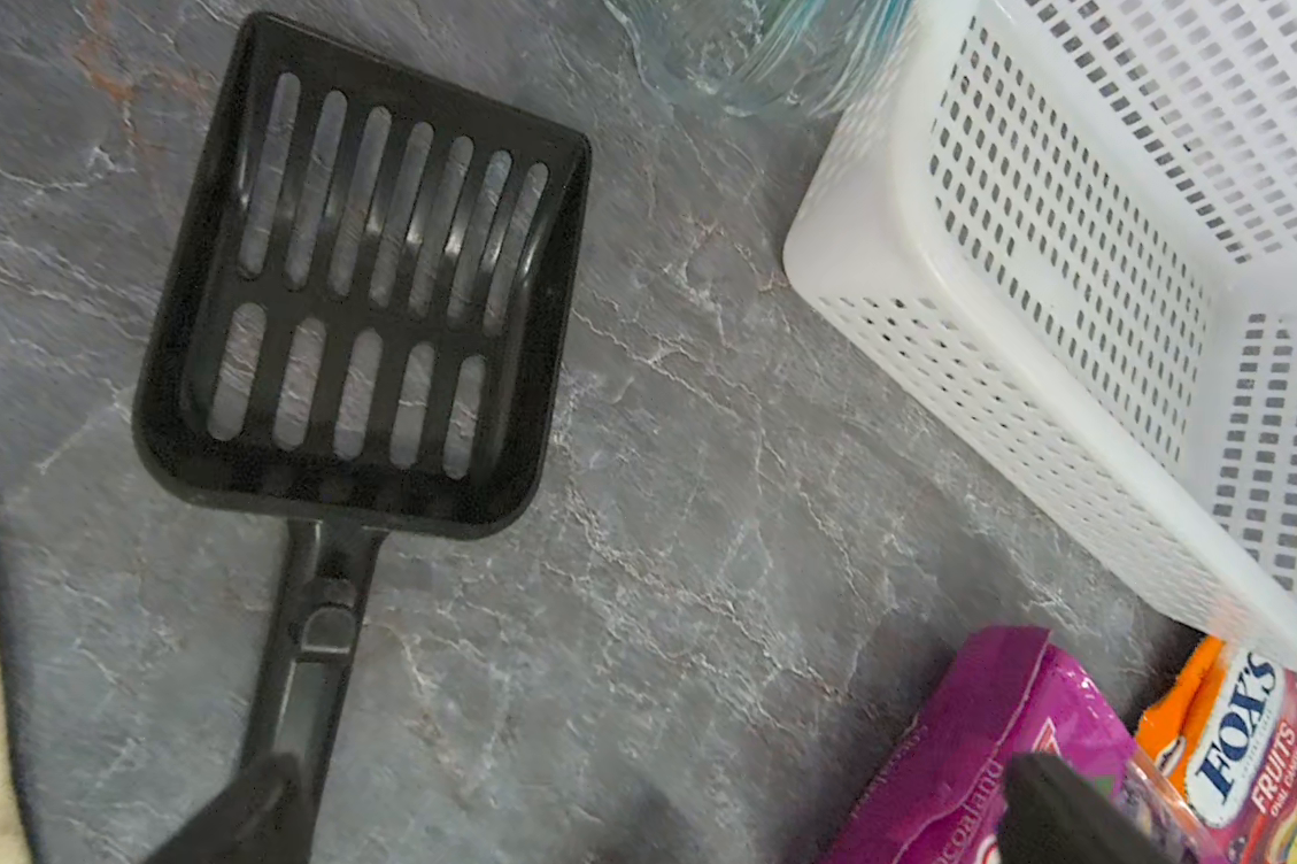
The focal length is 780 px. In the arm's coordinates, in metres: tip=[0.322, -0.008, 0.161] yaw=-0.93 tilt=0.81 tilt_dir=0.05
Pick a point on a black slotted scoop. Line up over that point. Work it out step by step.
Black slotted scoop: at (356, 299)
Going straight down, the gripper lands at: (382, 630)
Error right in the picture ≈ -0.014 m
Error up in the picture ≈ 0.089 m
Picture right, in the arm's axes = (cos(yaw), sin(yaw)) = (cos(-0.93), sin(-0.93)) = (0.598, -0.802)
Picture up, in the arm's axes = (-sin(yaw), cos(yaw)) = (0.802, 0.598)
Move = error right * picture right + error up * picture up = -0.014 * (0.598, -0.802) + 0.089 * (0.802, 0.598) = (0.063, 0.064) m
Target = tip + move = (0.322, -0.008) + (0.063, 0.064) = (0.385, 0.056) m
Length of the move = sqrt(0.063^2 + 0.064^2) = 0.090 m
Lined up already (within 0.02 m)? 0.090 >= 0.02, so no
